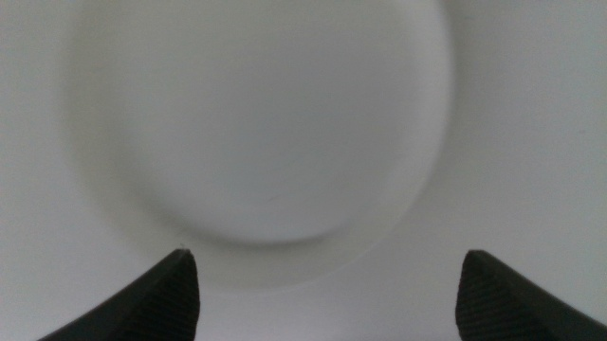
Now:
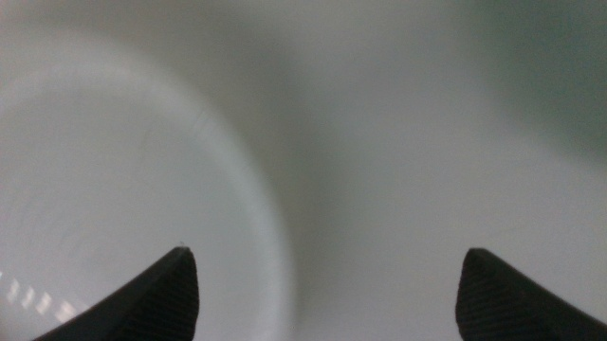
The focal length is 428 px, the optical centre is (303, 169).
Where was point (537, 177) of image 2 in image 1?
out of view
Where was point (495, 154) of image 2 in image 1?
out of view
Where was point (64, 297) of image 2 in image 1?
out of view
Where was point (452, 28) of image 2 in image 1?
out of view
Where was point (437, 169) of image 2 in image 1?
out of view
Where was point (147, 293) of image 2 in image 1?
on the gripper
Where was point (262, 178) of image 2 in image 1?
out of view
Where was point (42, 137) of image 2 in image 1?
out of view
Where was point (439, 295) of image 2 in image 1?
out of view
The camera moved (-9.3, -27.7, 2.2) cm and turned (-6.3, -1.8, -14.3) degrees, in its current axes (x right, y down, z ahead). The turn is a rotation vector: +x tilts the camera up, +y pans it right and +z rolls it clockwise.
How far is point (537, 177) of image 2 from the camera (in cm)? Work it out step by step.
Match in image 1: out of view, so can't triangulate
Depth ≈ 16.1 cm
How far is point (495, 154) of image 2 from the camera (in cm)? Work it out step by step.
Match in image 1: out of view, so can't triangulate
Depth ≈ 16.1 cm
